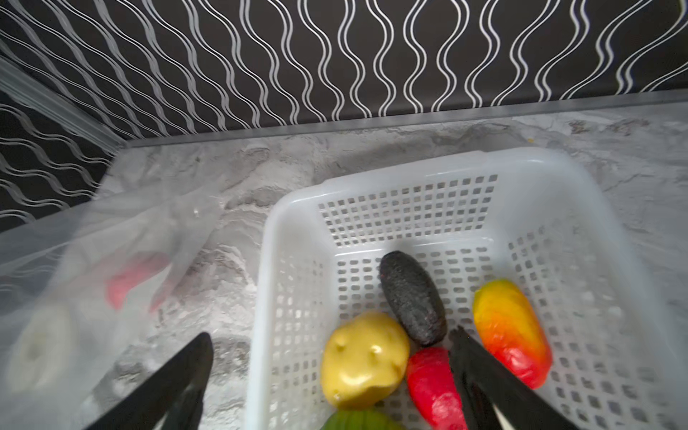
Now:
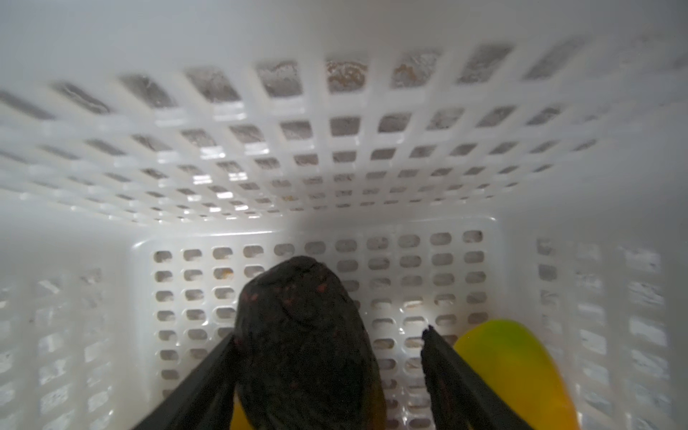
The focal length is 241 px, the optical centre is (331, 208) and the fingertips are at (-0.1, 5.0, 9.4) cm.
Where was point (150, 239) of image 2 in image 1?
[337, 255]
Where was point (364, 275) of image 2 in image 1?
[431, 268]
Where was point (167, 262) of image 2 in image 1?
[343, 265]
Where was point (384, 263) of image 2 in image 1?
[439, 262]
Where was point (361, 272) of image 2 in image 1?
[429, 267]
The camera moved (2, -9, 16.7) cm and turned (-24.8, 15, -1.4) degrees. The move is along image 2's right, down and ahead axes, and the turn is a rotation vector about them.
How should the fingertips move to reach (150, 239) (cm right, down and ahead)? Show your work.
In image 1: (337, 255)
Lens distortion: small
Corrected for the turn = (337, 255) rotated by (24.8, -15, 1.4) degrees = (272, 147)
Parallax in x = 272 - 150 = 122 px
Pixels from centre = 272 - 331 = -59 px
Depth = (focal length × move right - pixels from centre × move ahead) / parallax = (241 × 2 - (-59) × 16.7) / 122 = (482 - (-985.3)) / 122 = 1467.3 / 122 = 12.0 cm
Right of the camera ≈ -9.1 cm
Down from the camera ≈ 1.4 cm
Offset = (right, down, depth) - fingertips = (-9.1, 1.4, 12.0) - (-0.1, 5.0, 9.4) = (-9.0, -3.6, 2.6) cm
Between the fingers? no
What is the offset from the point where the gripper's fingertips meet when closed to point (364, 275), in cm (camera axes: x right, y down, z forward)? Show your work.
In image 1: (431, 268)
Lens distortion: small
Corrected for the turn = (431, 268) rotated by (24.8, -15, 1.4) degrees = (361, 162)
Parallax in y = 162 - 275 = -113 px
Pixels from centre = 162 - 208 = -46 px
Depth = (focal length × move down - pixels from centre × move ahead) / parallax = (241 × (-9) - (-46) × 16.7) / (-113) = (-2169 - (-768.2)) / (-113) = -1400.8 / (-113) = 12.4 cm
Right of the camera = (x - centre x) × depth / focal length = (364 - 331) × 12.4 / 241 = 1.7 cm
Down from the camera = (y - centre y) × depth / focal length = (275 - 208) × 12.4 / 241 = 3.4 cm
Offset = (right, down, depth) - fingertips = (1.7, 3.4, 12.4) - (-0.1, 5.0, 9.4) = (1.8, -1.6, 3.0) cm
Between the fingers? no
